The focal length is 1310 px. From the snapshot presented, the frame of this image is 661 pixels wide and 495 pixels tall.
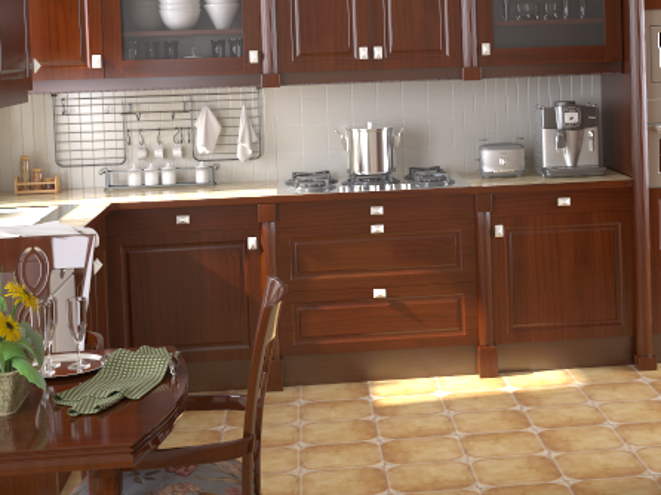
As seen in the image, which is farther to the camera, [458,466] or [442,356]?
[442,356]

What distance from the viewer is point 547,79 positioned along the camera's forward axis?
6003 mm

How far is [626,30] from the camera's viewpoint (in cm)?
548

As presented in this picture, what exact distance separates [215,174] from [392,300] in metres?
1.07

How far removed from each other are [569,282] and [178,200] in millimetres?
1673

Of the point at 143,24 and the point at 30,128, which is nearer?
the point at 143,24

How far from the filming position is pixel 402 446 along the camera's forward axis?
4727 millimetres

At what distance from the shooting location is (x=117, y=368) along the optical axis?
9.17 feet

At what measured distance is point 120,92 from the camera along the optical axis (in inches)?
235

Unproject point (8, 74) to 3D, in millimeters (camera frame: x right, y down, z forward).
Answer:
(-1044, -567, 4357)

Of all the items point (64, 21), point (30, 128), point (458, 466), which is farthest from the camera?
point (30, 128)

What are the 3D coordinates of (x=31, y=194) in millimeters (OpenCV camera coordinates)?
(-1285, -237, 5848)

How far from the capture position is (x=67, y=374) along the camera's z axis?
2.86m

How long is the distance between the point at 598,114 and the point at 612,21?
1.40 ft

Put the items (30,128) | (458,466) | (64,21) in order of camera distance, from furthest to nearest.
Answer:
(30,128) > (64,21) > (458,466)

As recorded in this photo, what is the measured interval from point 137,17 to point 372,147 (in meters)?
1.13

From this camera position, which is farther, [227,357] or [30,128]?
[30,128]

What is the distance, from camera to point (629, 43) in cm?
544

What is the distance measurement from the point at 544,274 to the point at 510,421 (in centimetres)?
84

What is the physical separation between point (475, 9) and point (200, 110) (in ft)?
4.40

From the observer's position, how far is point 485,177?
5.73m

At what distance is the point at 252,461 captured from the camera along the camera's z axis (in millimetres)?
2630

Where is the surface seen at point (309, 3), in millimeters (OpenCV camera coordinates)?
(-93, -1023, 5470)
